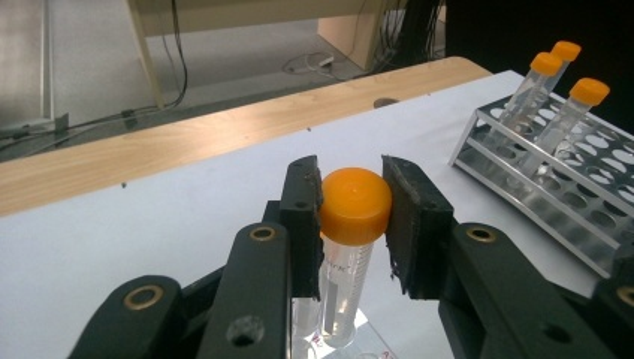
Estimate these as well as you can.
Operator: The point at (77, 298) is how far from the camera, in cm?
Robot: Its depth is about 22.5 centimetres.
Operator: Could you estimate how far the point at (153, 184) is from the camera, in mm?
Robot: Around 303 millimetres.
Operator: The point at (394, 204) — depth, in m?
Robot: Estimated at 0.096 metres.
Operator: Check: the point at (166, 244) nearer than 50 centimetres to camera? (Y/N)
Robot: Y
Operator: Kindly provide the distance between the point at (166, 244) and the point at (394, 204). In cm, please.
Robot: Straight line: 22.3 centimetres.
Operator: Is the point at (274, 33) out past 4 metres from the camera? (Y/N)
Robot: N
